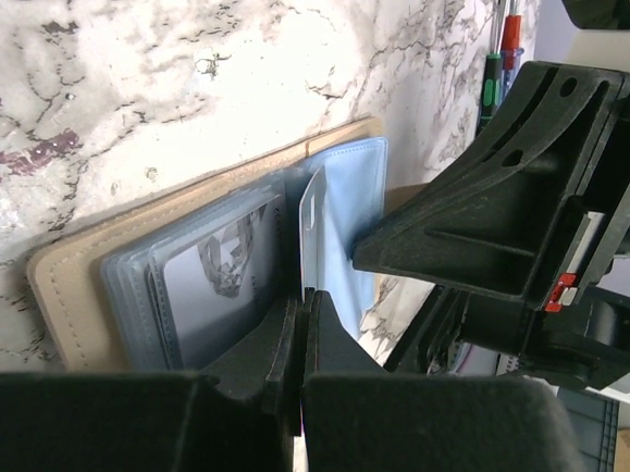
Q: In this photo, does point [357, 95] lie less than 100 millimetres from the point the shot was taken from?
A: No.
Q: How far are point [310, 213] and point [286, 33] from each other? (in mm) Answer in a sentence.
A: Taking depth into account, point [310, 213] and point [286, 33] are 61 millimetres apart.
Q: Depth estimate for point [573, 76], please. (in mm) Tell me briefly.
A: Point [573, 76] appears at a camera distance of 165 millimetres.
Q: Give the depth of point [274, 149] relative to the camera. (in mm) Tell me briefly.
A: The z-distance from the camera to point [274, 149] is 151 millimetres.
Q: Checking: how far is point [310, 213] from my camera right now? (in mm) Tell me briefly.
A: By my estimate, point [310, 213] is 154 millimetres from the camera.
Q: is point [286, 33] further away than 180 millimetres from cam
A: No.
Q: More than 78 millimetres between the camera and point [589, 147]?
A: Yes.
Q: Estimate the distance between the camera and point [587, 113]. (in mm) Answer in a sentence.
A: In this image, the depth of point [587, 113] is roughly 165 millimetres.
